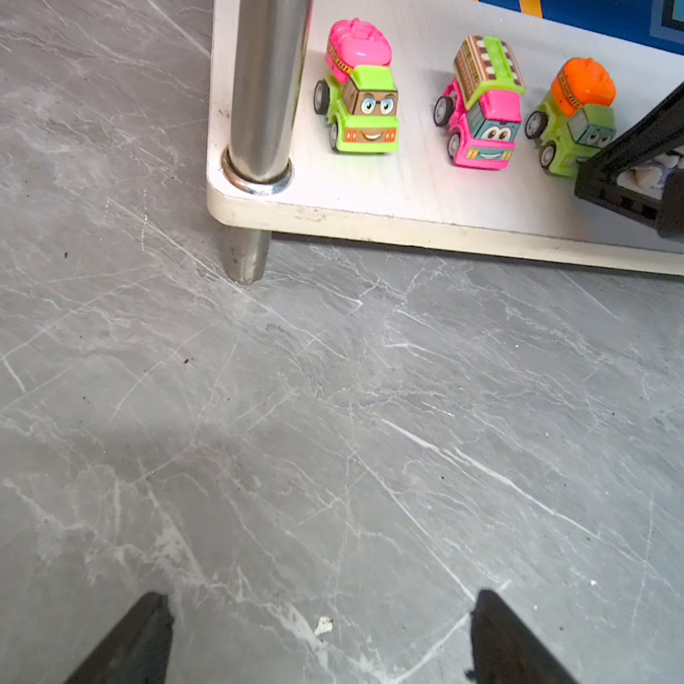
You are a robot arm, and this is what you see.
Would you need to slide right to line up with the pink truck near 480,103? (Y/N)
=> Y.
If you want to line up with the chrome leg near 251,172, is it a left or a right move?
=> left
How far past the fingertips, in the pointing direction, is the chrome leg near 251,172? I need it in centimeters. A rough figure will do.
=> 13
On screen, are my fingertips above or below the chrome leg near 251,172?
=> Below.
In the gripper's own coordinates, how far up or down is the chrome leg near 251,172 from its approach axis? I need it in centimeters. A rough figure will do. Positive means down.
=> -7
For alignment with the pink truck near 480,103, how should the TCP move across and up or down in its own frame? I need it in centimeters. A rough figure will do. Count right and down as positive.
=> 7, -10
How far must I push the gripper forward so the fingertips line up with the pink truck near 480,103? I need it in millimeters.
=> 172
